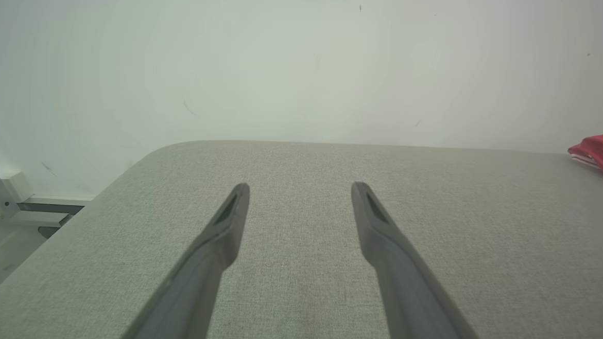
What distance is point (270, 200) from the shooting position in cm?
30.9

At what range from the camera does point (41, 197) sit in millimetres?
736

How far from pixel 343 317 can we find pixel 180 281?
17.0cm

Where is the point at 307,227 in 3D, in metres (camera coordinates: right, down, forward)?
(0.007, 0.063, 0.270)

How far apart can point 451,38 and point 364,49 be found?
0.196 meters

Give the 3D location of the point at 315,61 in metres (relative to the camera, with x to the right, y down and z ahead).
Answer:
(0.033, -0.248, 0.586)

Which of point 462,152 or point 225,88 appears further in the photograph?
point 225,88

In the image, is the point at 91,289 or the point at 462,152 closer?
the point at 91,289

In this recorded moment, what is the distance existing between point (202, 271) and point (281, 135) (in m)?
0.606

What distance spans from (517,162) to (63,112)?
103.4 cm

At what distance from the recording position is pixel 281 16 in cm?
54.7

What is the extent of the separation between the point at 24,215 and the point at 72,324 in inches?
33.36

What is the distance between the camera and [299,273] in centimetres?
22.3

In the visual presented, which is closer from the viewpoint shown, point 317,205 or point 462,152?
point 317,205

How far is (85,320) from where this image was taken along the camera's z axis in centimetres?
18.3

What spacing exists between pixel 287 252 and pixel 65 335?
0.189m

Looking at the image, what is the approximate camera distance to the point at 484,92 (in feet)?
2.026

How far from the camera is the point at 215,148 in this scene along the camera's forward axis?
1.532 ft

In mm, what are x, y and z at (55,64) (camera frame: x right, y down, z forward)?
(-593, -256, 577)

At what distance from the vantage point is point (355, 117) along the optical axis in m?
0.643

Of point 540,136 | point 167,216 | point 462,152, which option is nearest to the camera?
point 167,216

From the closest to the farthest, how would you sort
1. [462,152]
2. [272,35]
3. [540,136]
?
[462,152] → [272,35] → [540,136]

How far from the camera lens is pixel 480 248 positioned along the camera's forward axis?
0.816ft
